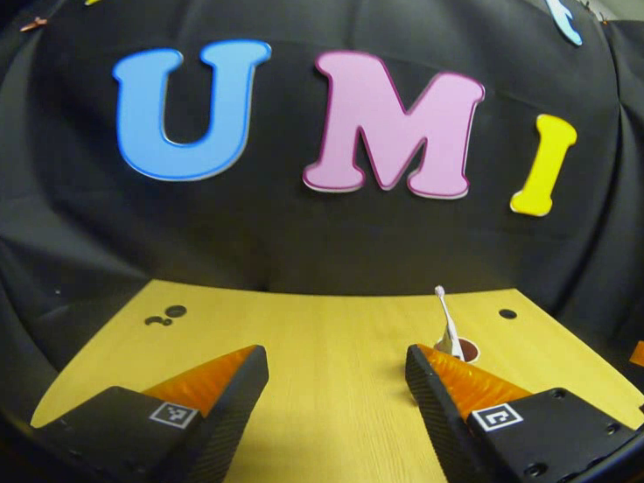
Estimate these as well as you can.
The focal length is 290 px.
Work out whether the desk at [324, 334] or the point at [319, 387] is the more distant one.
the desk at [324, 334]
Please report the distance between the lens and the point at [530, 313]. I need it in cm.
approx. 61.0 cm
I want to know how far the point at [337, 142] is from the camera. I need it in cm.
approx. 46.6 cm
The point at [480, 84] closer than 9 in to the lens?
no
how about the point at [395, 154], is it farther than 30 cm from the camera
yes
